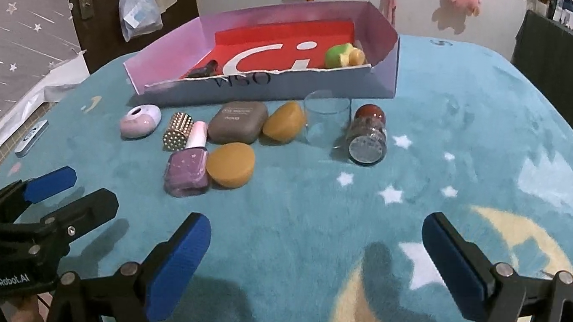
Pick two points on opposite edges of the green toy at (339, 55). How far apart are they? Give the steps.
True span: about 4.5 cm
Opposite edges: (325, 57), (363, 53)
Apparent span = sqrt((363 - 325)^2 + (57 - 53)^2) = 38 px
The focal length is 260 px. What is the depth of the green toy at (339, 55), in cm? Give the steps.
Distance = focal length * true span / apparent span = 260 * 4.5 / 38 = 30.8 cm
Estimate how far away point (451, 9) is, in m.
1.039
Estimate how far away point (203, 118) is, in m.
0.253
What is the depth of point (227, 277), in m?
0.126
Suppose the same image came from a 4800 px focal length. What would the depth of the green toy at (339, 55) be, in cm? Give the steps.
Distance = focal length * true span / apparent span = 4800 * 4.5 / 38 = 568.4 cm
